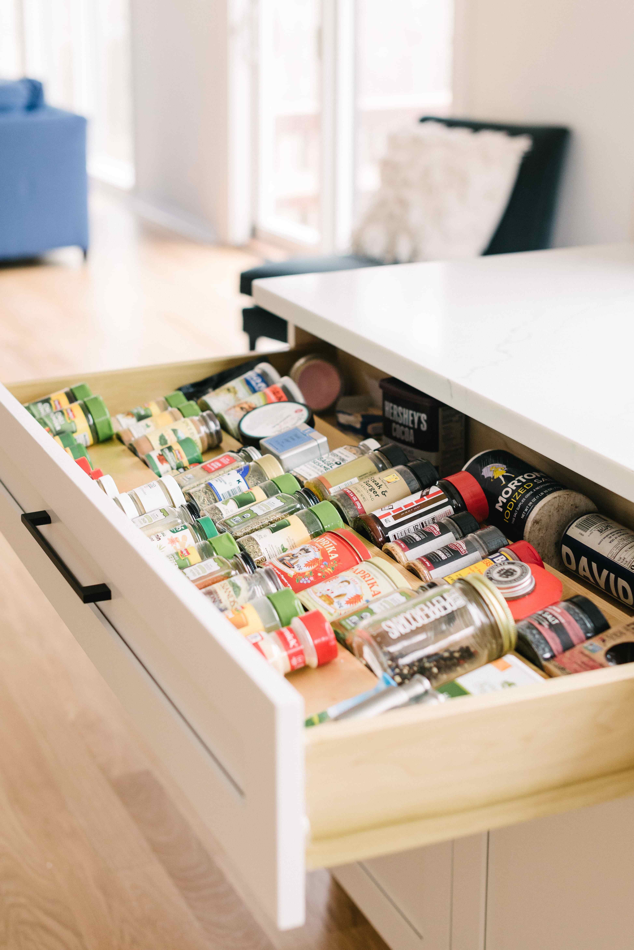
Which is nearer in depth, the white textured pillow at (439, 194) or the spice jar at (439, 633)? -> spice jar
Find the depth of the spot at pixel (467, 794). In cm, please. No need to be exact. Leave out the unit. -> 110
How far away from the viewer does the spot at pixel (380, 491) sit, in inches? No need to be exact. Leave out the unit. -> 58
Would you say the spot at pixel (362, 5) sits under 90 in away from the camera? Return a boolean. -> False
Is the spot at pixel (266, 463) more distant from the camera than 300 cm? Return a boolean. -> False
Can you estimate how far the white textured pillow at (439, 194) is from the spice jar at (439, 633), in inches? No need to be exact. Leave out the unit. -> 94
